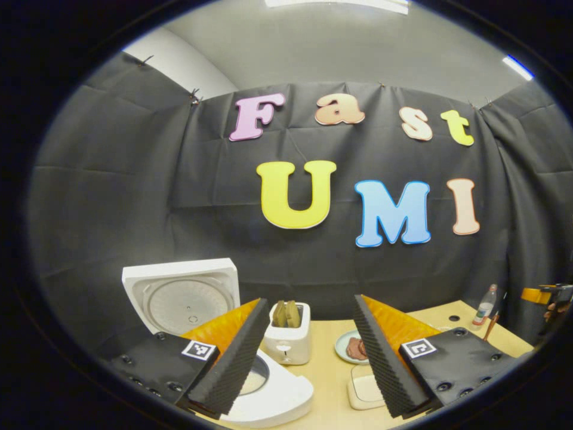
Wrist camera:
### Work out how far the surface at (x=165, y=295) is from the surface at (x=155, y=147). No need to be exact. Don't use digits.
Eighty-nine centimetres

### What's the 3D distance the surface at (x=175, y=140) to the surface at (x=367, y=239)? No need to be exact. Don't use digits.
One hundred twenty-two centimetres

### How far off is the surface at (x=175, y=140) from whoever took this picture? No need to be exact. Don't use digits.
Ninety-three centimetres

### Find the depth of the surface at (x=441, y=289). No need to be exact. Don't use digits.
Sixty-six centimetres

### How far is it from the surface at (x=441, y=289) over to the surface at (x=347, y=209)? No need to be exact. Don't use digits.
Seventy-one centimetres

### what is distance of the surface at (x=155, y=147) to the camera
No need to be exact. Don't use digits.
Seventy-nine centimetres

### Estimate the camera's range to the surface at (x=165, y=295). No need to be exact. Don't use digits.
Thirty centimetres

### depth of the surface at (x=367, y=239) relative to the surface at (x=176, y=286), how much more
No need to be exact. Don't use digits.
Forty-six centimetres

